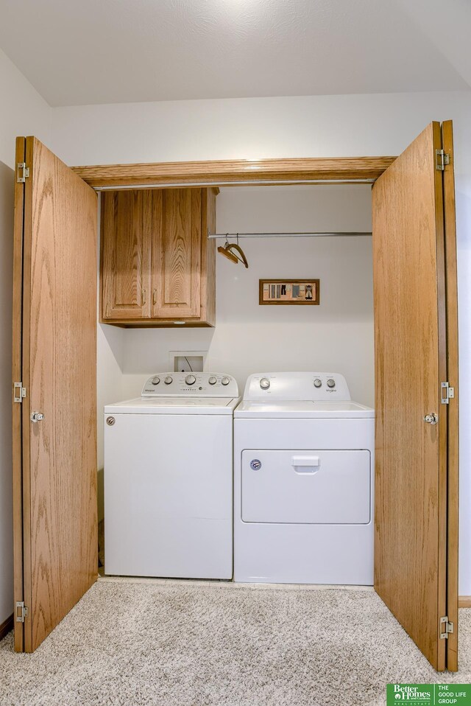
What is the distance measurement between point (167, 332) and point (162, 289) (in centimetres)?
48

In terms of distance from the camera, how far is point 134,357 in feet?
9.88

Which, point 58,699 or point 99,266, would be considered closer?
point 58,699

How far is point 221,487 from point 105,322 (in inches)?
51.8

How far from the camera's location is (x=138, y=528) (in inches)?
84.9

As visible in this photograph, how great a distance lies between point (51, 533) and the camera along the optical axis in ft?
5.57

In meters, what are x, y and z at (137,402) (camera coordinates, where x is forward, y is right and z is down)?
(2.46, -0.60, 0.30)

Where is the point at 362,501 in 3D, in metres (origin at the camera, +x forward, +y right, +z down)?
(2.07, 0.66, 0.77)

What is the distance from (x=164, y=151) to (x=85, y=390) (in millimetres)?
1259

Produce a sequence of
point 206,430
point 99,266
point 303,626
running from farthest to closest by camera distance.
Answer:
point 99,266 > point 206,430 > point 303,626

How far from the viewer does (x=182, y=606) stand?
192cm

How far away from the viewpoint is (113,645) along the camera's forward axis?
164 centimetres

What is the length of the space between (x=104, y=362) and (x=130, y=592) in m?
1.36

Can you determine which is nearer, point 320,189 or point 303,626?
point 303,626

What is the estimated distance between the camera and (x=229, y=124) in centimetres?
199

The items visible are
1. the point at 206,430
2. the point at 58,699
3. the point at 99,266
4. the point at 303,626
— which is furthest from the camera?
the point at 99,266

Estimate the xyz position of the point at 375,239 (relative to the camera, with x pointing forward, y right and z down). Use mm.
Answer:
(2010, 703, -570)

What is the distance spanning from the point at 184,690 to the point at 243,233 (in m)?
2.52

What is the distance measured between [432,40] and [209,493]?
228cm

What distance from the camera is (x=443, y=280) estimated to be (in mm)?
1451

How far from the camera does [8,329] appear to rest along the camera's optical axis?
1768mm

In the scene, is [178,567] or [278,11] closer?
[278,11]

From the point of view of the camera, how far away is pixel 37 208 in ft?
5.27
